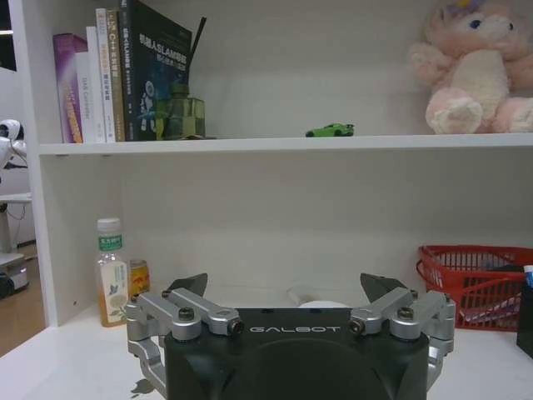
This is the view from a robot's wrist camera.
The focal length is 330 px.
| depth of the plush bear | 0.573 meters |
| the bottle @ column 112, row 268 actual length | 0.204 meters |
